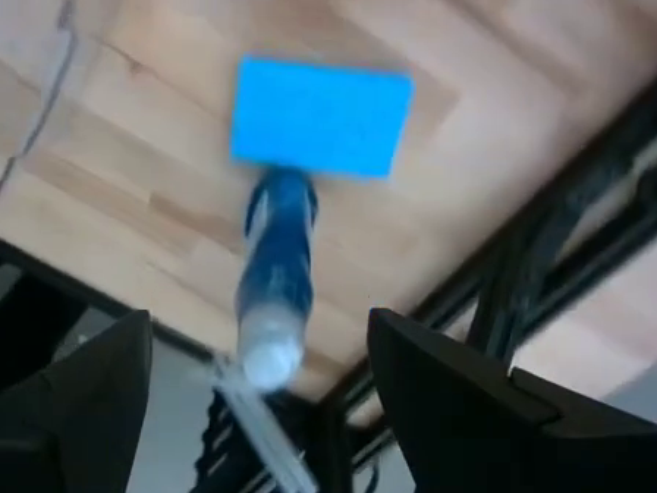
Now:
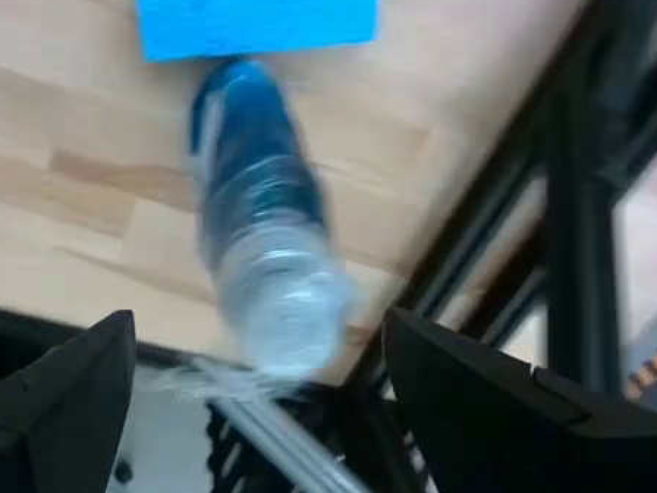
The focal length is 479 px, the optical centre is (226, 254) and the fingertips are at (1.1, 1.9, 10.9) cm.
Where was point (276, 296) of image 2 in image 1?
[266, 347]
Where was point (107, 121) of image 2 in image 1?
[195, 183]
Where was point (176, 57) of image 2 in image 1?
[252, 160]
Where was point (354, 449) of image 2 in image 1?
[312, 449]
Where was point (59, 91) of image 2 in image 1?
[168, 159]
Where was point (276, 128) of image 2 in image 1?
[296, 247]
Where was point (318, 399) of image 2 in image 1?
[297, 410]
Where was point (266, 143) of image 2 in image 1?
[287, 252]
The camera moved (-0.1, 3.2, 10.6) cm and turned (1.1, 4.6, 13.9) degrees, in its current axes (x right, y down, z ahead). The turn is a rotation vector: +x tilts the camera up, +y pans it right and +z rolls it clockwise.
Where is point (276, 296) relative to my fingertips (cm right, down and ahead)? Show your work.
In image 1: (266, 347)
Lens distortion: small
With the camera's turn undone = (266, 347) rotated by (-1.1, -4.6, -13.9) degrees = (250, 348)
Disparity in y = 348 − 296 = 52 px
Pixels from centre = 348 − 254 = 94 px
Depth = (focal length × move down − pixels from centre × move ahead) / disparity = (479 × 3.2 − 94 × 10.6) / 52 = (1532.8 − 996.4) / 52 = 536.4 / 52 = 10.3 cm
Right of the camera = (x − centre x) × depth / focal length = (276 − 226) × 10.3 / 479 = 1.1 cm
Down from the camera = (y − centre y) × depth / focal length = (296 − 254) × 10.3 / 479 = 0.9 cm
From the fingertips = (right, down, depth) − fingertips = (1.1, 0.9, 10.3) − (1.1, 1.9, 10.9) = (0.0, -1.0, -0.6) cm
Is that point where the fingertips would close? maybe
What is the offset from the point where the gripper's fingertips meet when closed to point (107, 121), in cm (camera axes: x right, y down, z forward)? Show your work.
In image 1: (195, 183)
Lens distortion: small
With the camera's turn undone = (195, 183) rotated by (-1.1, -4.6, -13.9) degrees = (141, 206)
Disparity in y = 206 − 121 = 85 px
Pixels from centre = 206 − 254 = -48 px
Depth = (focal length × move down − pixels from centre × move ahead) / disparity = (479 × 3.2 − (-48) × 10.6) / 85 = (1532.8 − (-508.8)) / 85 = 2041.6 / 85 = 24.0 cm
Right of the camera = (x − centre x) × depth / focal length = (107 − 226) × 24.0 / 479 = -6.0 cm
Down from the camera = (y − centre y) × depth / focal length = (121 − 254) × 24.0 / 479 = -6.7 cm
From the fingertips = (right, down, depth) − fingertips = (-6.0, -6.7, 24.0) − (1.1, 1.9, 10.9) = (-7.1, -8.6, 13.1) cm
Is that point where the fingertips would close? no
